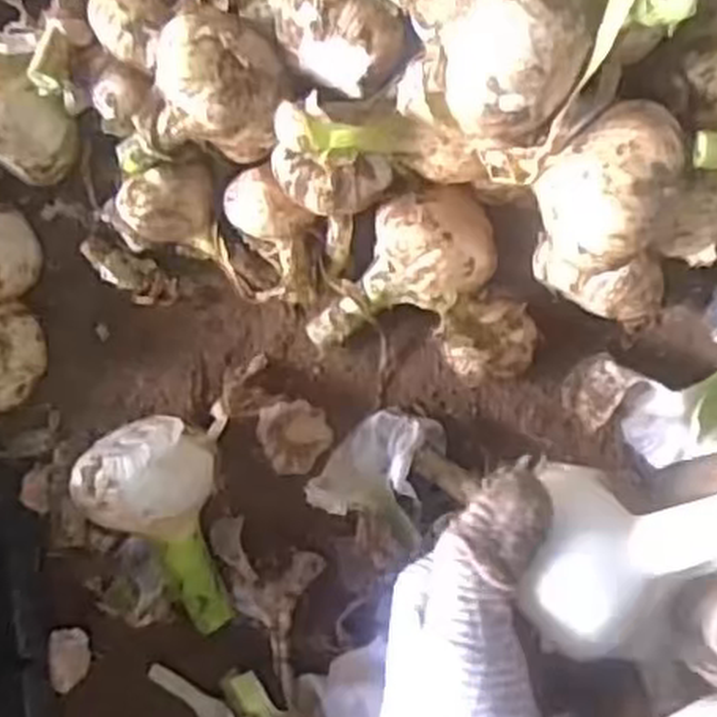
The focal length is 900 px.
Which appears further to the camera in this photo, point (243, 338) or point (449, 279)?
point (243, 338)

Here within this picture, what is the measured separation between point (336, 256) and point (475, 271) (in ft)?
0.239

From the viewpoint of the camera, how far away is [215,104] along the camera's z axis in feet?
1.166

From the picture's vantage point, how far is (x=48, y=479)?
471 mm

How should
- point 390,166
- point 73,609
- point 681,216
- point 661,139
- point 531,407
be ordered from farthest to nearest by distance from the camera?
point 73,609
point 531,407
point 390,166
point 681,216
point 661,139

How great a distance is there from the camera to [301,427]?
45.3 centimetres

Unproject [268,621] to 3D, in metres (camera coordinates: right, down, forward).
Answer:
(-0.044, 0.132, 0.460)

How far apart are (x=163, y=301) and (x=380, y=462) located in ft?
0.446

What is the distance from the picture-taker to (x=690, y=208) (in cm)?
34.4

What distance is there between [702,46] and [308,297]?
0.207 meters

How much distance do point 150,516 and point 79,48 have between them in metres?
0.213

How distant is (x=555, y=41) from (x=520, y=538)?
0.156 metres

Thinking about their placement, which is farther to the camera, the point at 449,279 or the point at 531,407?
the point at 531,407

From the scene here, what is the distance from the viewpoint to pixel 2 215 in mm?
459

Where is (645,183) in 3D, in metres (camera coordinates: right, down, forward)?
(0.102, -0.062, 0.311)

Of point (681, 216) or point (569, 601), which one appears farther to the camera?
point (681, 216)

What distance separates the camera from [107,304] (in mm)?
473

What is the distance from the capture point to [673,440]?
0.389 meters

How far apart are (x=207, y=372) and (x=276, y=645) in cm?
14.1

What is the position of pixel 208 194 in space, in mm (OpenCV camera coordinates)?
(-71, -78, 434)

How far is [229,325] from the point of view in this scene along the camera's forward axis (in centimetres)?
46.5

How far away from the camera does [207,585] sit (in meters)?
0.451

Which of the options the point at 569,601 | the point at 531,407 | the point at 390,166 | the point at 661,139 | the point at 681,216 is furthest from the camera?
the point at 531,407
